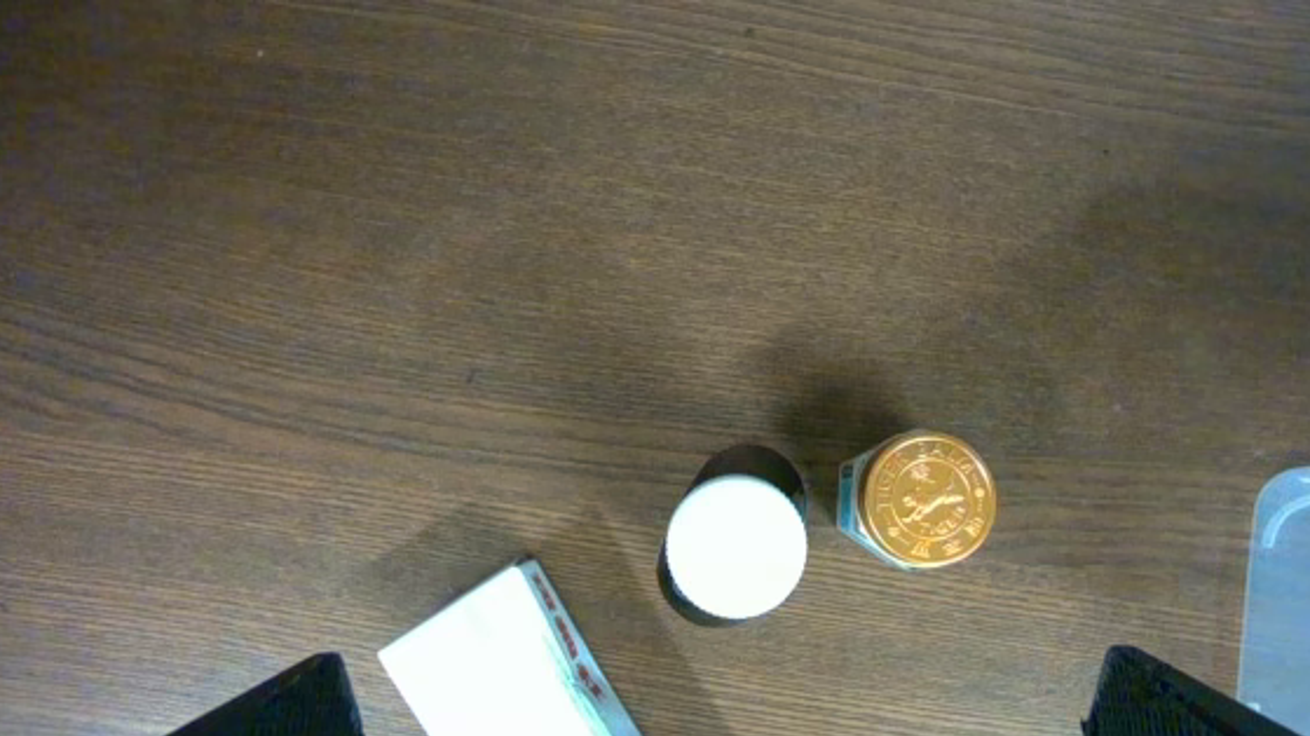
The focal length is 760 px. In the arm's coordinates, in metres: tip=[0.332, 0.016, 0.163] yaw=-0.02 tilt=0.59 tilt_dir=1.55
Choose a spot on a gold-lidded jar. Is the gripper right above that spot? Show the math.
Gold-lidded jar: at (919, 502)
Going straight down, the gripper lands at: (726, 623)
Offset right in the image ≈ 0.055 m
Offset up in the image ≈ 0.028 m
Image right, in the arm's axes = (cos(yaw), sin(yaw)) = (cos(-0.02), sin(-0.02)) = (1.000, -0.020)
Image up, in the arm's axes = (-sin(yaw), cos(yaw)) = (0.020, 1.000)
Move = offset right · image right + offset up · image up = 0.055 · (1.000, -0.020) + 0.028 · (0.020, 1.000) = (0.056, 0.027) m
New position = tip + move = (0.332, 0.016) + (0.056, 0.027) = (0.388, 0.043) m
Length of the move = √(0.056² + 0.027²) = 0.062 m
Lined up (within 0.02 m)? 0.062 ≥ 0.02, so no
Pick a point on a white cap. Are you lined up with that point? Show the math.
White cap: at (737, 530)
Going straight down, the gripper lands at: (726, 623)
Offset right in the image ≈ 0.002 m
Offset up in the image ≈ 0.020 m
Image right, in the arm's axes = (cos(yaw), sin(yaw)) = (cos(-0.02), sin(-0.02)) = (1.000, -0.020)
Image up, in the arm's axes = (-sin(yaw), cos(yaw)) = (0.020, 1.000)
Move = offset right · image right + offset up · image up = 0.002 · (1.000, -0.020) + 0.020 · (0.020, 1.000) = (0.002, 0.020) m
New position = tip + move = (0.332, 0.016) + (0.002, 0.020) = (0.334, 0.036) m
Length of the move = √(0.002² + 0.020²) = 0.02010 m
Lined up (within 0.02 m)? 0.02010 ≥ 0.02, so no
